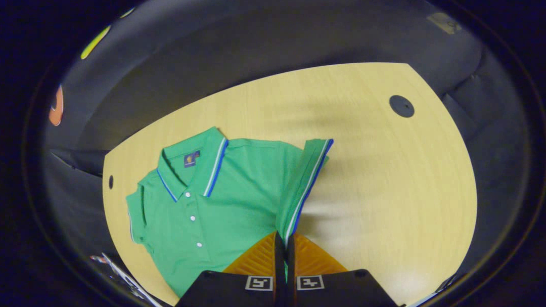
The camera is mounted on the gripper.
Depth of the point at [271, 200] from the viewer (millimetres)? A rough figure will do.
The point at [271, 200] lies at roughly 220 mm from the camera.
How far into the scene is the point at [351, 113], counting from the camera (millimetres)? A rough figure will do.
The point at [351, 113] has a depth from the camera of 237 mm.
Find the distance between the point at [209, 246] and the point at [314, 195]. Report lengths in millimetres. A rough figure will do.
distance from the point at [209, 246] to the point at [314, 195] is roughly 191 mm
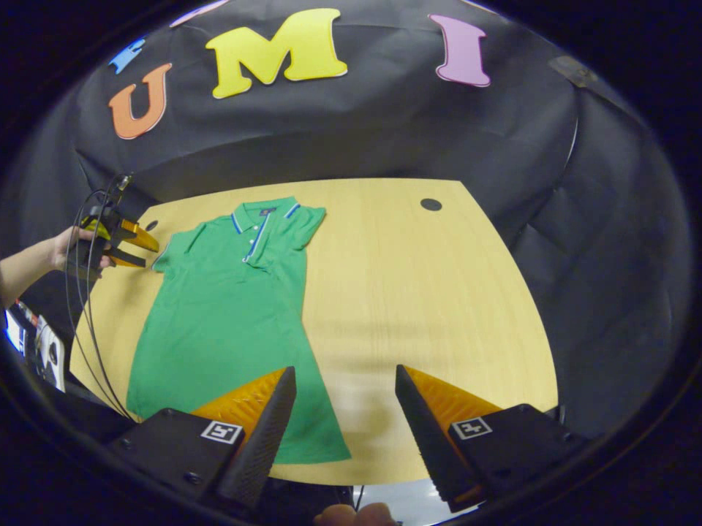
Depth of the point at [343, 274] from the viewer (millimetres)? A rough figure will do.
The point at [343, 274] lies at roughly 397 mm from the camera.
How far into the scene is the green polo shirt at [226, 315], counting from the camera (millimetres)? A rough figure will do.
The green polo shirt at [226, 315] has a depth from the camera of 332 mm.
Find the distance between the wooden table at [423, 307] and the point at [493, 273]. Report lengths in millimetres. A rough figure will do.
distance from the wooden table at [423, 307] to the point at [493, 273] is roughly 170 mm
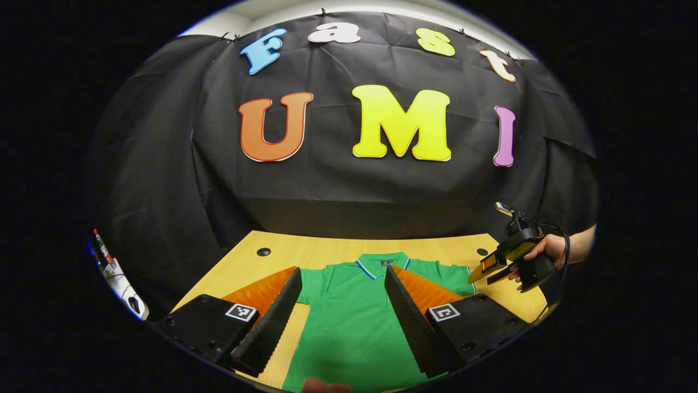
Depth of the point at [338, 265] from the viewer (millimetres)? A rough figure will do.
The point at [338, 265] lies at roughly 509 mm from the camera.
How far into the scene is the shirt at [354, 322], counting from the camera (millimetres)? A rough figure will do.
The shirt at [354, 322] has a depth from the camera of 304 mm.
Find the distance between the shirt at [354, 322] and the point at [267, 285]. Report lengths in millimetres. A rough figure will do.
distance from the shirt at [354, 322] to the point at [267, 285] is roughly 326 mm
